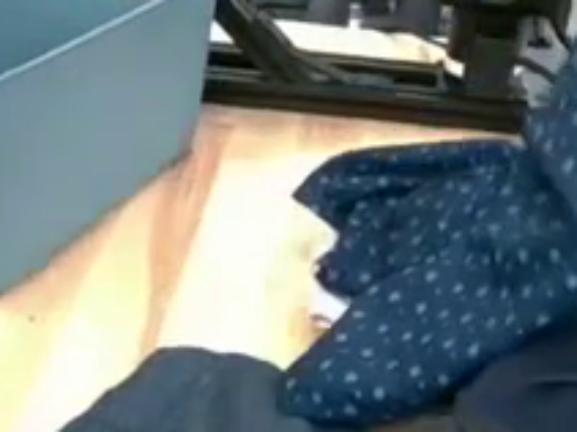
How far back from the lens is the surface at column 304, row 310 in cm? around 45.1 cm
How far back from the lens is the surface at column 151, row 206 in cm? around 53.3 cm
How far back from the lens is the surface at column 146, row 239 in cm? around 50.3 cm
